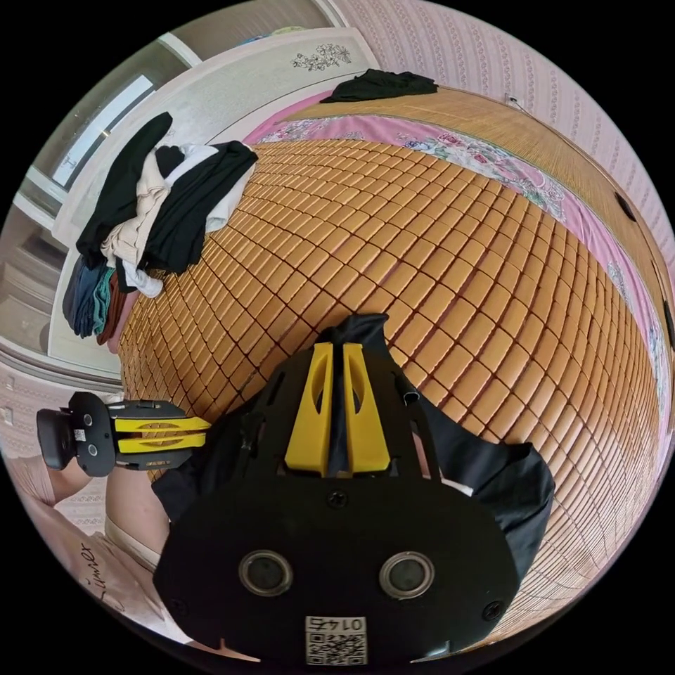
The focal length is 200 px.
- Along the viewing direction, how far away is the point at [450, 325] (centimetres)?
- About 16.0 centimetres
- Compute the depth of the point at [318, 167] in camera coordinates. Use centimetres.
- About 26.5 centimetres
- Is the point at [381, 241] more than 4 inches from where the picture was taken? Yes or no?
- Yes
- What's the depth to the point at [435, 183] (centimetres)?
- About 19.9 centimetres
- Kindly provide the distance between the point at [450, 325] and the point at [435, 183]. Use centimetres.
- About 21.2 centimetres
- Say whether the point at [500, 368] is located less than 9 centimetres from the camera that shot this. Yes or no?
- No
